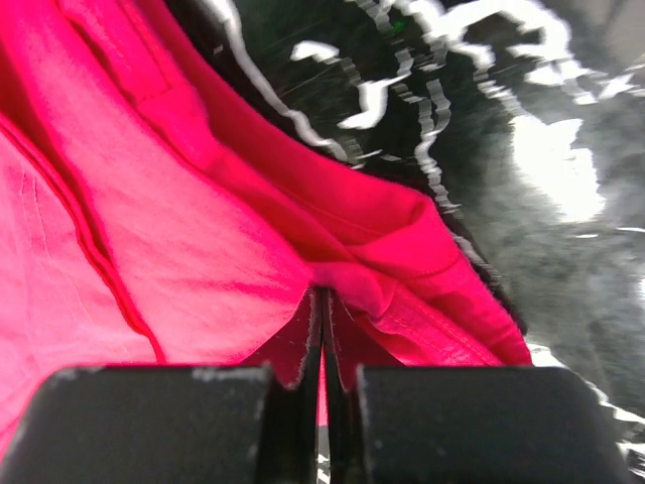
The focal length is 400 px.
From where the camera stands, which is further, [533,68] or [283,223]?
[283,223]

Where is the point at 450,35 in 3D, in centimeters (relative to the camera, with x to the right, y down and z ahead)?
(3.0, -5.1, 9.5)

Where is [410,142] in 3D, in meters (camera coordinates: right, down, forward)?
(0.024, -0.030, 0.112)

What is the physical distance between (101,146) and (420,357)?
5.13 inches

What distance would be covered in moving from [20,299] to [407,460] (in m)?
0.222

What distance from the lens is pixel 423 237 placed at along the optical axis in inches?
4.77

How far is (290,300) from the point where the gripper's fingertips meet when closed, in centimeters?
1.3

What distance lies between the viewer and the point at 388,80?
10.5 centimetres

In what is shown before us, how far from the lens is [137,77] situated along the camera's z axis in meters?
0.113

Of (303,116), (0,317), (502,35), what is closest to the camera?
(502,35)

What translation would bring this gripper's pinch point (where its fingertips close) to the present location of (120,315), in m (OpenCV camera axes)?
(-0.091, 0.011, 0.026)

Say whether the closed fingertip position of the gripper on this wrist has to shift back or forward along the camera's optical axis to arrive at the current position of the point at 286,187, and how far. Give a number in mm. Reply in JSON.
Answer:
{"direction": "back", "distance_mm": 26}

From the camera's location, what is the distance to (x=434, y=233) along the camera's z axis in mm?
121

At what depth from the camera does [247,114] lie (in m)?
0.116

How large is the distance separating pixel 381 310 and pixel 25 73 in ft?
0.444

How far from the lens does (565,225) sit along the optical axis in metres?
0.114

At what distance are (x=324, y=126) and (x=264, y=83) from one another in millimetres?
21

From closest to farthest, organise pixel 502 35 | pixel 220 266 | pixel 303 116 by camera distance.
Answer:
pixel 502 35
pixel 303 116
pixel 220 266

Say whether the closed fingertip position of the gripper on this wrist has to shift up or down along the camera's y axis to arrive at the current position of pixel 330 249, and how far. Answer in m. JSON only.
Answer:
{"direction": "up", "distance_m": 0.018}

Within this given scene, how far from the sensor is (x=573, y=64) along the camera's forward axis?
0.302ft

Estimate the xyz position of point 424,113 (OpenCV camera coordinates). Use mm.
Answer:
(27, -36, 107)

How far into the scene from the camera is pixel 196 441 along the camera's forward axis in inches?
1.20

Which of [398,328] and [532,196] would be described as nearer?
[532,196]

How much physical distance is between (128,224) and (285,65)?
0.274ft

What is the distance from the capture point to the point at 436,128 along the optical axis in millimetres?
108

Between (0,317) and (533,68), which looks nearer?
(533,68)
